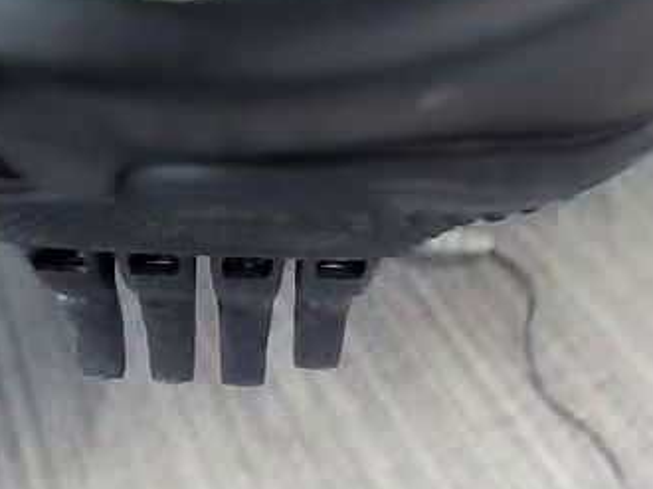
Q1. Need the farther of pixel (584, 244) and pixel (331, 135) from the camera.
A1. pixel (584, 244)

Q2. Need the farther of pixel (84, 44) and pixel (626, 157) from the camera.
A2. pixel (626, 157)

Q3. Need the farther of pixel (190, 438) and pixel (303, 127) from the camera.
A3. pixel (190, 438)

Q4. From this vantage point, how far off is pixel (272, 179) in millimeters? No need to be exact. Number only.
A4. 69

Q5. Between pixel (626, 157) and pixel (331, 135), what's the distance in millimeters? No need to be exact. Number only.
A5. 37

